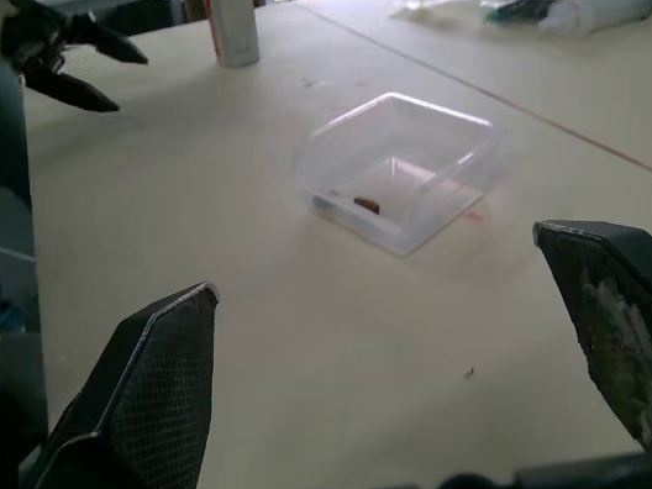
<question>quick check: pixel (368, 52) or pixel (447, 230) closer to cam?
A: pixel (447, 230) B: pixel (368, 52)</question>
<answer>A</answer>
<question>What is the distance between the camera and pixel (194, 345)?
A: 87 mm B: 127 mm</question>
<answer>A</answer>
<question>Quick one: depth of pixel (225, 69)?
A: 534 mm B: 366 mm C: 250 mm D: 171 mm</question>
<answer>A</answer>
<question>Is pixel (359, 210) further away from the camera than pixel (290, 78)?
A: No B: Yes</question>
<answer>A</answer>
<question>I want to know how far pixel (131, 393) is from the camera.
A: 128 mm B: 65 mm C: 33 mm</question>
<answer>B</answer>
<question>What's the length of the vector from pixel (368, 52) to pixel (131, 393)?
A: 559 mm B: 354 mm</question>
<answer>A</answer>
